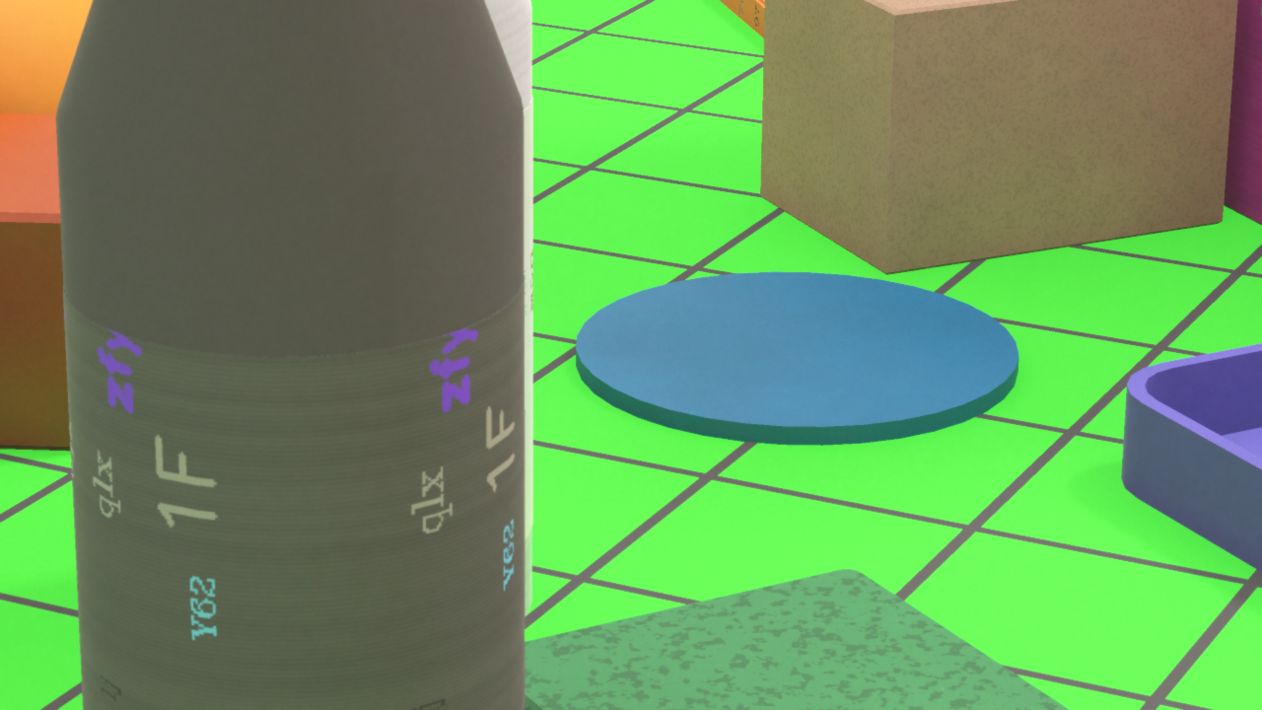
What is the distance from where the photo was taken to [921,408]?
2.458 feet

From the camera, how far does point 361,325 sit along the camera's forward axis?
1.509 ft

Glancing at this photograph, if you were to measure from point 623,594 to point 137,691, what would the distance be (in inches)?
7.86

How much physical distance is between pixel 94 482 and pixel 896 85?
37.2cm

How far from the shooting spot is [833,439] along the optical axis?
74.1cm

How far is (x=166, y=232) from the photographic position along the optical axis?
45.7 cm

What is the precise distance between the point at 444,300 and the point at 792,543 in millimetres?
239

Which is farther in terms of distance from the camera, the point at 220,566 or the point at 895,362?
the point at 895,362

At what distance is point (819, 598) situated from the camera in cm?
58.7

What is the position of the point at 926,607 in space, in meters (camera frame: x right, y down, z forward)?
(0.053, 0.045, 0.668)

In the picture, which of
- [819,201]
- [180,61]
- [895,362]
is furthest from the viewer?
[819,201]

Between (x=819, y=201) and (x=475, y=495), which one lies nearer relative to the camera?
(x=475, y=495)

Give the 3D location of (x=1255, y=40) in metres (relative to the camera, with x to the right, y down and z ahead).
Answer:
(0.145, -0.073, 0.863)

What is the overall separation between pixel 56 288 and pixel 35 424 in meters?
0.029

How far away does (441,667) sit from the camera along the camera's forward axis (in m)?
0.482

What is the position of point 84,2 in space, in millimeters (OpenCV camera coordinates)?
(-121, -78, 821)

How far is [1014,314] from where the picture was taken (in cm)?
81.4

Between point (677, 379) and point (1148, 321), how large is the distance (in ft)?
0.373

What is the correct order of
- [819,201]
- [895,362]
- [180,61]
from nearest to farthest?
[180,61]
[895,362]
[819,201]

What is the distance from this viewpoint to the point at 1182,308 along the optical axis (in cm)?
81.9

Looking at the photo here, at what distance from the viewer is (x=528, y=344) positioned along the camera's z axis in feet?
2.123

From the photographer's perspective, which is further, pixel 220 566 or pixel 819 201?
pixel 819 201

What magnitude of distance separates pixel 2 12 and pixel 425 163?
36.7 centimetres
